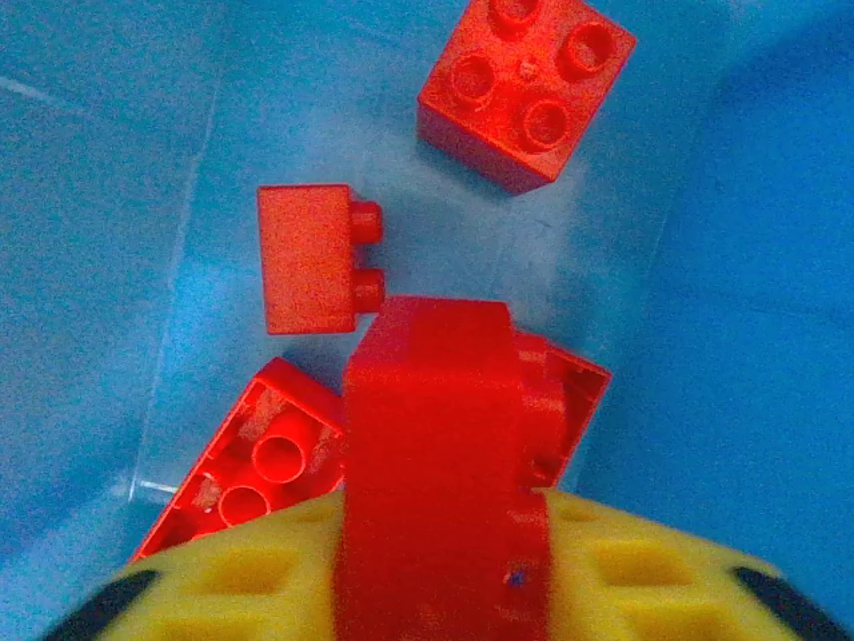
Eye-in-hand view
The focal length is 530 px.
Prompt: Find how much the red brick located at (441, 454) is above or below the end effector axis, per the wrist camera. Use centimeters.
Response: Up: 2.9 cm

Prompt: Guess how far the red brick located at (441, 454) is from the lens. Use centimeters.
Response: 6.4 cm

